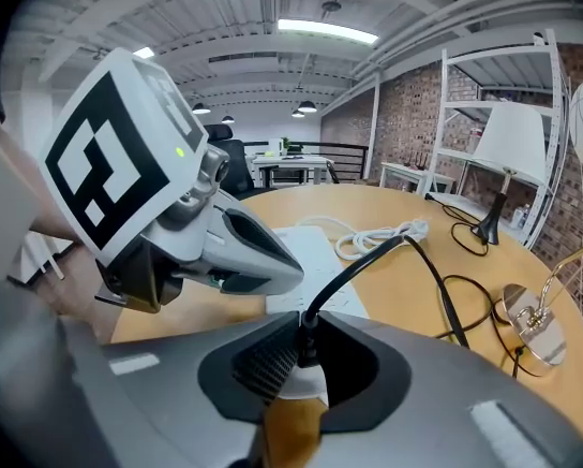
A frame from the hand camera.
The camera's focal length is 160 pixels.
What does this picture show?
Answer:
It shows two grippers working with a black cable and a white power strip on a round wooden table in an office-like room.
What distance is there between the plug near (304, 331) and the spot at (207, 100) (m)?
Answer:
roughly 6.72 m
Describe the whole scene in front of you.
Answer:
A round wooden table holds a white power strip with a coiled white cable, a lamp with a white shade, a shiny gold-coloured lamp base and some black cords. A gripper with a black-and-white marker on it reaches in from the left, while black fingers in the foreground are around a black cable. Behind the table are a white shelving unit, a brick wall and an office area with desks and hanging lights.
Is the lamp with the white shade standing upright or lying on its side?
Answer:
It is standing upright.
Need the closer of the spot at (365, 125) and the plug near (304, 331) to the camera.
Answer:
the plug near (304, 331)
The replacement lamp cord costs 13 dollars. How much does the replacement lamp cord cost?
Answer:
13 dollars
